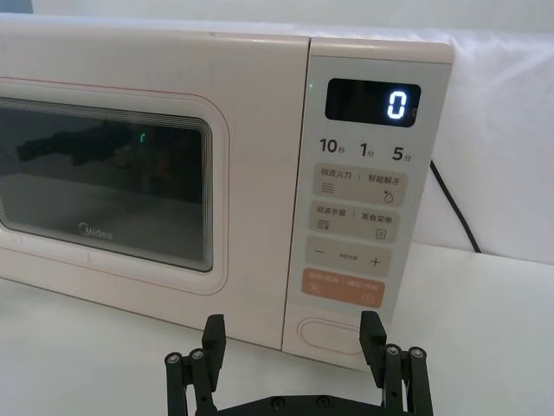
**Kindly provide the distance between the button seen at column 333, row 334 and the spot at column 266, row 330.**
56 millimeters

**Kindly provide the distance between the spot at column 149, row 211 and the spot at column 534, row 311.**
431 millimeters

**Kindly provide the distance between the spot at column 406, row 25 and the spot at column 39, row 184.**
511 millimeters

**Kindly provide the distance between the spot at column 93, row 237 and the spot at column 346, row 252.**
228 millimeters

**closer one? the spot at column 39, row 184 / the spot at column 406, row 25**
the spot at column 39, row 184

**Depth to the button seen at column 333, row 334, please.**
267 millimeters

**In this picture, how far from the camera is the spot at column 93, row 237?**
309 millimeters

